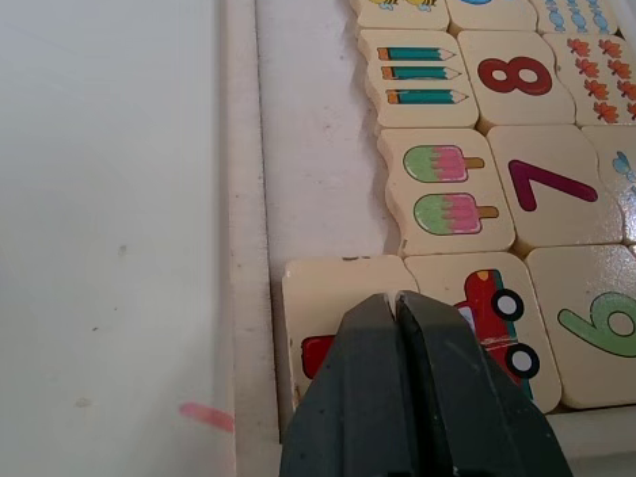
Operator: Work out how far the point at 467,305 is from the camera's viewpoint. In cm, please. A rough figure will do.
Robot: Roughly 11 centimeters
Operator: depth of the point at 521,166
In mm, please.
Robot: Roughly 131 millimeters
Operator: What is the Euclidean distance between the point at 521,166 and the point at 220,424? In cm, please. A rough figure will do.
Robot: Roughly 9 centimeters
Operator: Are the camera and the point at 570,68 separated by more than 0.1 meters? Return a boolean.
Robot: True
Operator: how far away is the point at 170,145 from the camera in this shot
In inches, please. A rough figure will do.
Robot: Roughly 5 inches
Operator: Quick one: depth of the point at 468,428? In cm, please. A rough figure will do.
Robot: Roughly 6 centimeters
